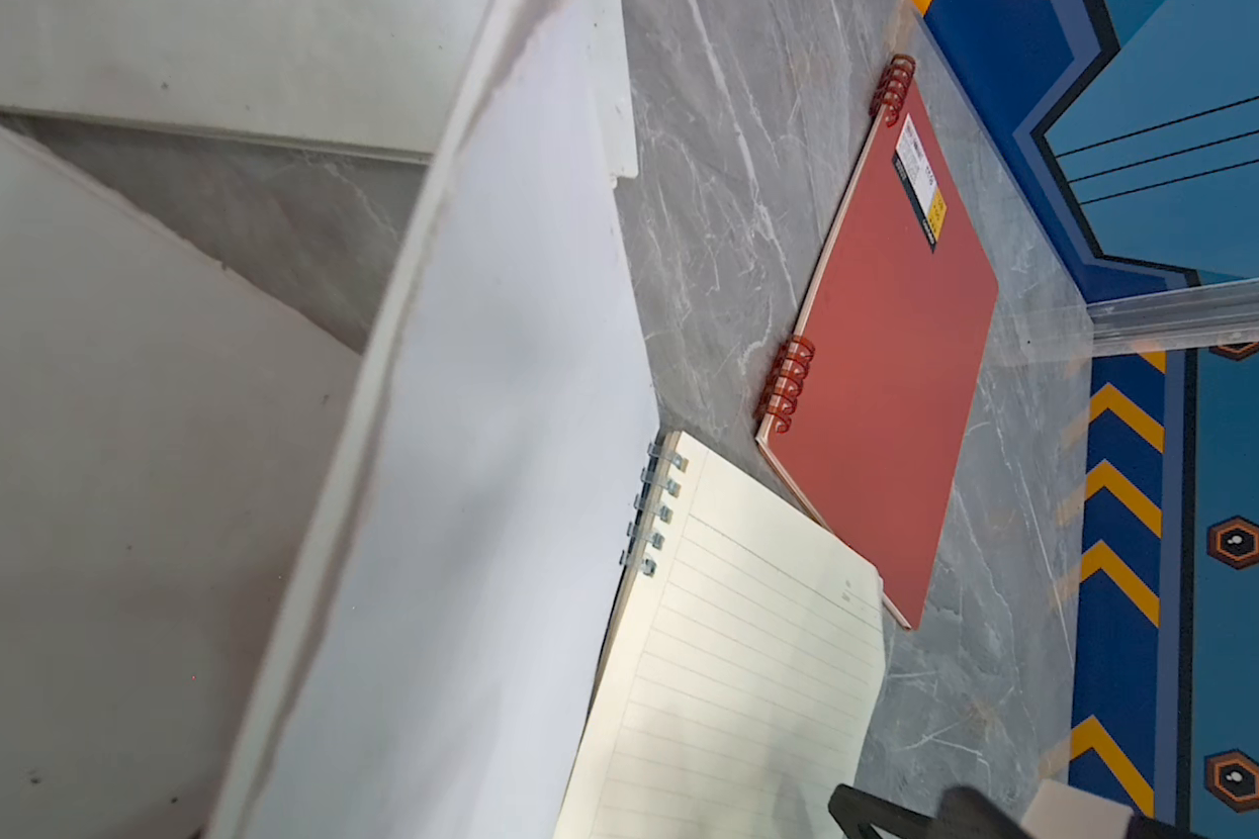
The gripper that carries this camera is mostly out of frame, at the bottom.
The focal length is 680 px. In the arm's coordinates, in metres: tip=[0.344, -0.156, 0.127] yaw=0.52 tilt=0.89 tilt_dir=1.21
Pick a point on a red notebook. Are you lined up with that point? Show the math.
Red notebook: at (874, 378)
Where the gripper would land if lowered straight down: (320, 671)
Offset right in the image ~ 0.293 m
Offset up in the image ~ 0.097 m
Image right, in the arm's axes = (cos(yaw), sin(yaw)) = (cos(0.52), sin(0.52)) = (0.868, 0.497)
Image up, in the arm's axes = (-sin(yaw), cos(yaw)) = (-0.497, 0.868)
Move = offset right * image right + offset up * image up = 0.293 * (0.868, 0.497) + 0.097 * (-0.497, 0.868) = (0.206, 0.230) m
Goal = tip + move = (0.344, -0.156) + (0.206, 0.230) = (0.550, 0.074) m
Length of the move = sqrt(0.206**2 + 0.230**2) = 0.309 m
Lined up (within 0.02 m)? 0.309 >= 0.02, so no
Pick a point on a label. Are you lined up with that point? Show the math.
Label: at (914, 167)
Where the gripper would land if lowered straight down: (320, 671)
Offset right in the image ~ 0.342 m
Offset up in the image ~ 0.221 m
Image right, in the arm's axes = (cos(yaw), sin(yaw)) = (cos(0.52), sin(0.52)) = (0.868, 0.497)
Image up, in the arm's axes = (-sin(yaw), cos(yaw)) = (-0.497, 0.868)
Move = offset right * image right + offset up * image up = 0.342 * (0.868, 0.497) + 0.221 * (-0.497, 0.868) = (0.187, 0.362) m
Goal = tip + move = (0.344, -0.156) + (0.187, 0.362) = (0.531, 0.206) m
Length of the move = sqrt(0.187**2 + 0.362**2) = 0.407 m
Lined up (within 0.02 m)? 0.407 >= 0.02, so no
